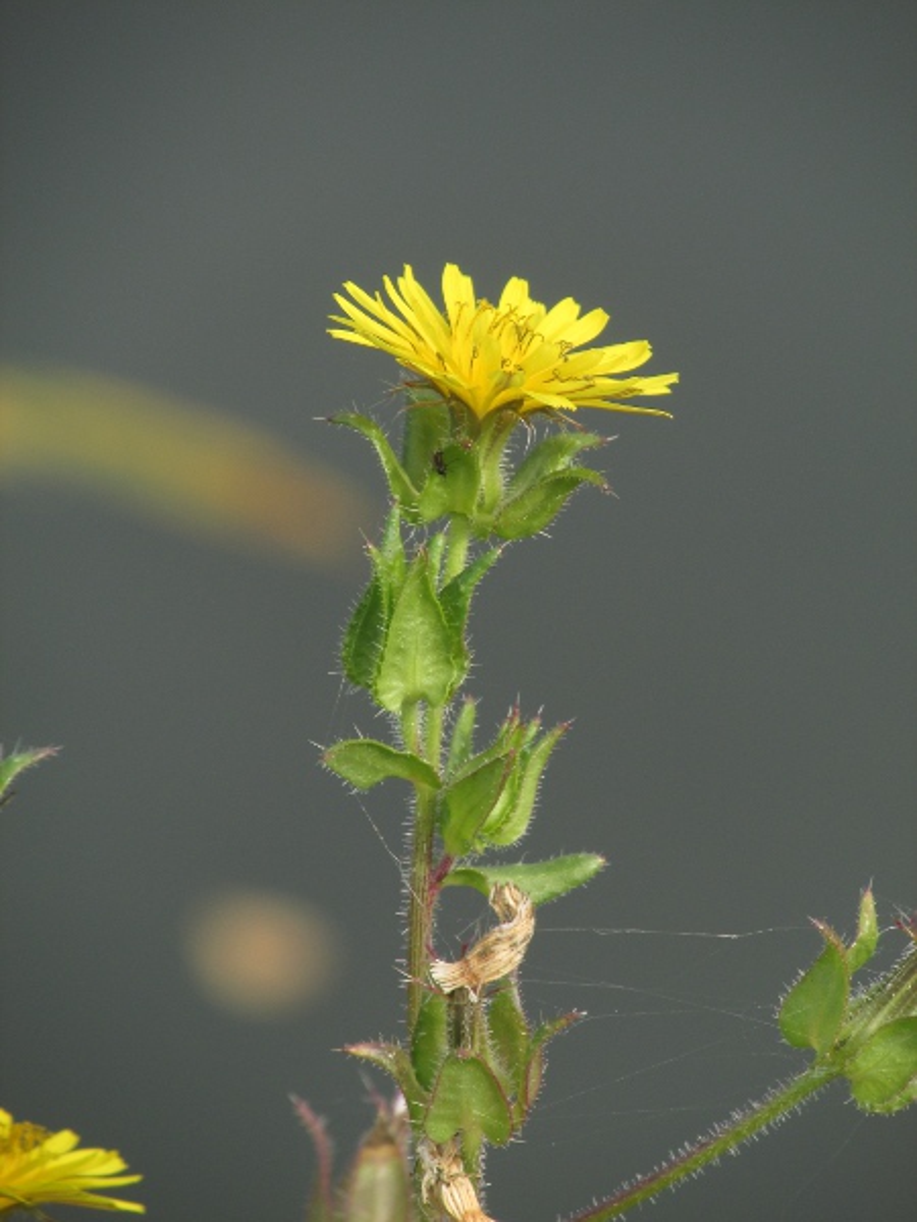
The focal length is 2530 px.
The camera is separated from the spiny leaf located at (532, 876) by 21 cm.
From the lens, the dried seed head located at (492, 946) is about 19 cm away.
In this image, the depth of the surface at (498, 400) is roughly 21 cm.
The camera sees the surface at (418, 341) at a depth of 21 cm.
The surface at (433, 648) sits 20 cm from the camera.
